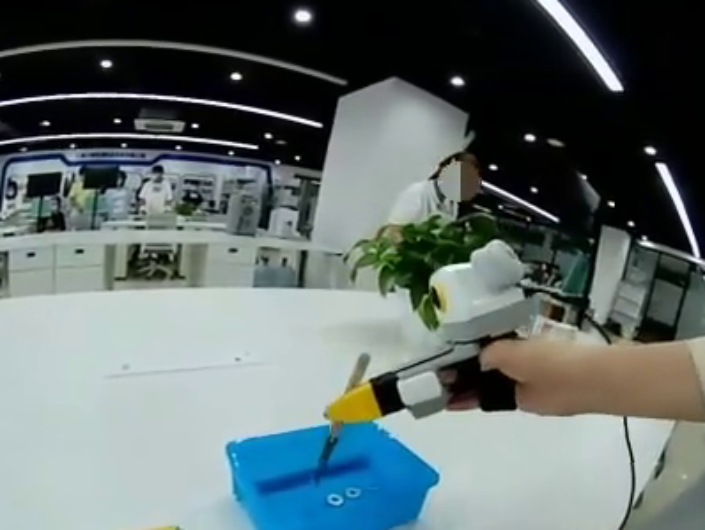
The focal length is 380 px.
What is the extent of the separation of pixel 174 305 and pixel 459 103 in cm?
349.1

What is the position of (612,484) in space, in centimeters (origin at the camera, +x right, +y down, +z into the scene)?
(36.0, 28.1, 35.4)

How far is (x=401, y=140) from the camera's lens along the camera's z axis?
10.399 ft

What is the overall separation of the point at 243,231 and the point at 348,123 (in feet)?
4.88

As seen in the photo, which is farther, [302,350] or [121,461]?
[302,350]

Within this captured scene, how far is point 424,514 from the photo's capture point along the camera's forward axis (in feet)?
0.98

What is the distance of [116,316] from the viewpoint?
2.417ft

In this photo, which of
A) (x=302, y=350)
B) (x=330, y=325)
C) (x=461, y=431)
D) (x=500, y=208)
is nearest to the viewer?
(x=461, y=431)

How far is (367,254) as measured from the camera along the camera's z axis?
33.88 inches

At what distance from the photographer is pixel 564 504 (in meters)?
0.32

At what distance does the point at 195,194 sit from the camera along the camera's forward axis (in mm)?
5598

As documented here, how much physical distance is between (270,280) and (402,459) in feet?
11.99

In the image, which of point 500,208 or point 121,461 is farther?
point 500,208

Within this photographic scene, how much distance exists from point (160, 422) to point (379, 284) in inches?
23.91

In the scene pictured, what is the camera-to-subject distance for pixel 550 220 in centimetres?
469.3

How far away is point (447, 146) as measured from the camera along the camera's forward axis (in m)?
3.38

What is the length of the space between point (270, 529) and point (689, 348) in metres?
0.34

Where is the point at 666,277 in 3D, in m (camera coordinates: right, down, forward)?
(4.578, -0.138, 4.108)

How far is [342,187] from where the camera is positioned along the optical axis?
355.6cm

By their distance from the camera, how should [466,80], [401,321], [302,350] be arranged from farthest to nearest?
[466,80]
[401,321]
[302,350]

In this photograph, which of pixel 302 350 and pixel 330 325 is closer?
pixel 302 350

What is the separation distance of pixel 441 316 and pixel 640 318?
5.90m

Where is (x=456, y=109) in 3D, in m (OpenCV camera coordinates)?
(0.956, -1.574, 3.356)
